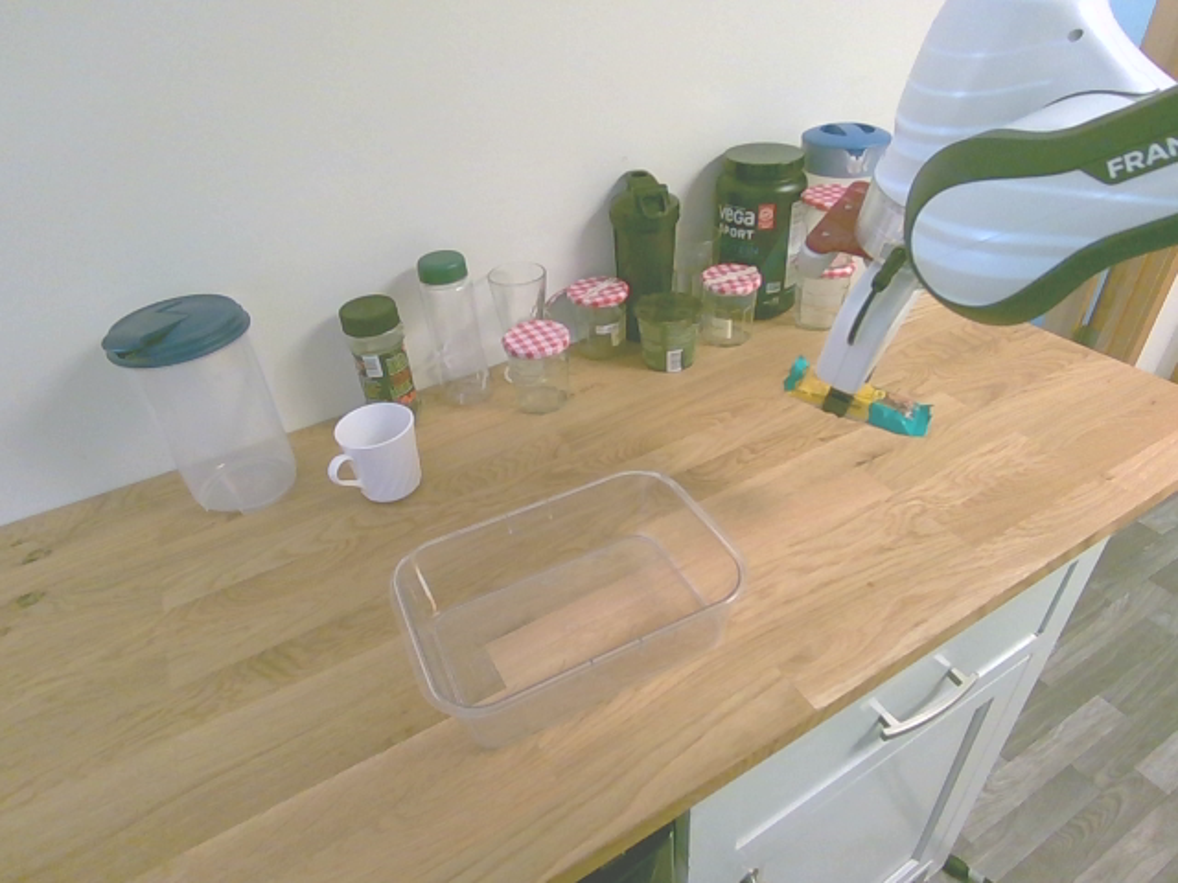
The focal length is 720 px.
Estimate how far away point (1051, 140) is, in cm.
33.6
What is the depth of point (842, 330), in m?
0.518
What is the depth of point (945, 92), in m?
0.430
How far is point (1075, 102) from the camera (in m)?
0.388
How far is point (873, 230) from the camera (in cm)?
52.0
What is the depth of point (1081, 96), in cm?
39.7
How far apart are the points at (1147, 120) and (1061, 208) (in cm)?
4.5
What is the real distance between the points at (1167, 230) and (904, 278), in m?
0.207
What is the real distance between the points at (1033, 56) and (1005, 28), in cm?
2.2
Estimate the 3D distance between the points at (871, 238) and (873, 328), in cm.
7.2
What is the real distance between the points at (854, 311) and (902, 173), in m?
0.094
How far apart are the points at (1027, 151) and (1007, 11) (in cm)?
11.0
